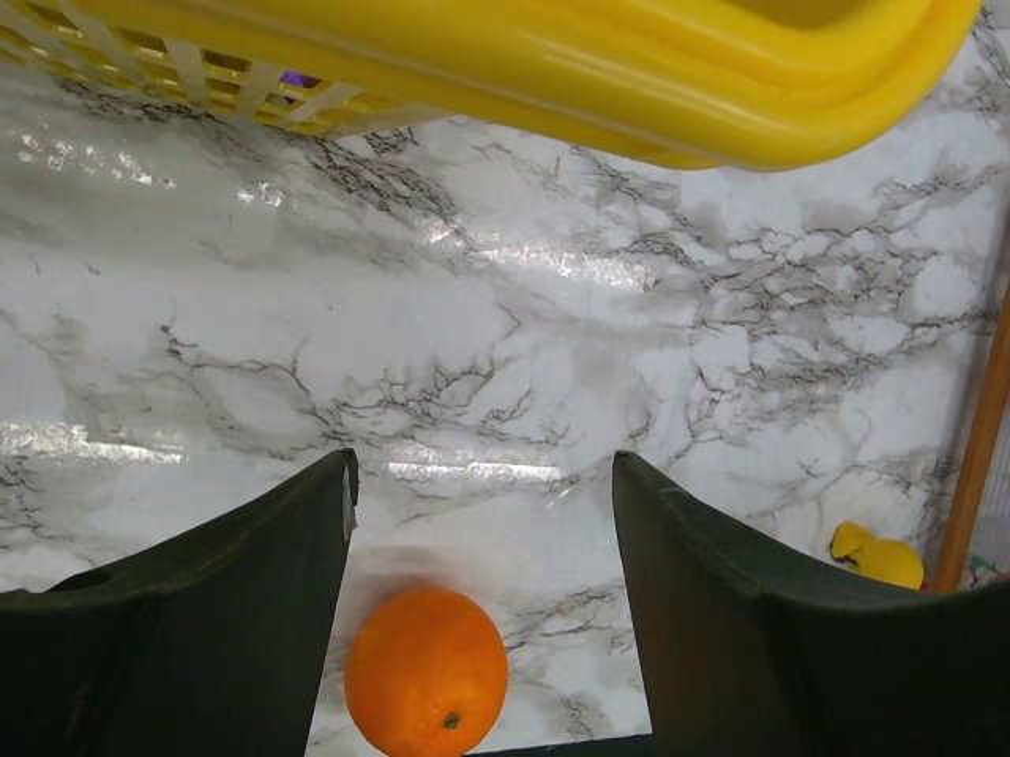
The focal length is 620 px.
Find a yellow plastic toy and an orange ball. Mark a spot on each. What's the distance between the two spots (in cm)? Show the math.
Yellow plastic toy: at (889, 560), depth ≈ 40.2 cm
Orange ball: at (426, 674), depth ≈ 26.2 cm
Offset in the image plane ≈ 28.5 cm
Depth offset = 40.2 − 26.2 = 14.0 cm
Straight-line distance = √(offset in the image plane² + depth offset²) = √(28.5² + 14.0²) = 31.8 cm
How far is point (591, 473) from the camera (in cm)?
34.9
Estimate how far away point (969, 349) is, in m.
0.46
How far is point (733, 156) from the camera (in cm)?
5.9
